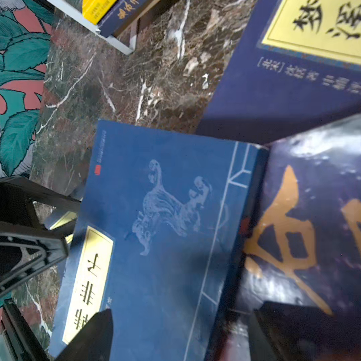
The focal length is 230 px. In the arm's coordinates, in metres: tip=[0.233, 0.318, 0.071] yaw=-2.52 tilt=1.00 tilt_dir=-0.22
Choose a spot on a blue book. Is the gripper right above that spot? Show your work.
Blue book: pixel (163, 235)
Where the gripper would land: (200, 314)
Gap right in the image ≈ -0.021 m
Gap up in the image ≈ 0.034 m
Image right, in the arm's axes = (cos(yaw), sin(yaw)) = (cos(-2.52), sin(-2.52)) = (-0.813, -0.582)
Image up, in the arm's axes = (-sin(yaw), cos(yaw)) = (0.582, -0.813)
Move = gap right · image right + gap up · image up = -0.021 · (-0.813, -0.582) + 0.034 · (0.582, -0.813) = (0.037, -0.015) m
Target = tip + move = (0.233, 0.318) + (0.037, -0.015) = (0.270, 0.303) m
Distance to move = √(0.037² + (-0.015)²) = 0.040 m
Lined up (within 0.02 m)? 0.040 ≥ 0.02, so no
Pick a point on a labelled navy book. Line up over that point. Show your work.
Labelled navy book: pixel (347, 47)
Where the gripper would land: (200, 314)
Gap right in the image ≈ 0.065 m
Gap up in the image ≈ 0.108 m
Image right, in the arm's axes = (cos(yaw), sin(yaw)) = (cos(-2.52), sin(-2.52)) = (-0.813, -0.582)
Image up, in the arm's axes = (-sin(yaw), cos(yaw)) = (0.582, -0.813)
Move = gap right · image right + gap up · image up = 0.065 · (-0.813, -0.582) + 0.108 · (0.582, -0.813) = (0.010, -0.126) m
Target = tip + move = (0.233, 0.318) + (0.010, -0.126) = (0.243, 0.192) m
Distance to move = √(0.010² + (-0.126)²) = 0.126 m
Already lined up (within 0.02 m)? 0.126 ≥ 0.02, so no
